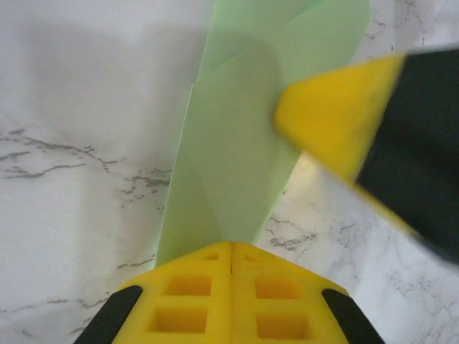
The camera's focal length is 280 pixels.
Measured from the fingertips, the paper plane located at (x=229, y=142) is 3.9 centimetres away.
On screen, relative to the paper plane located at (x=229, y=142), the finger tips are lower.
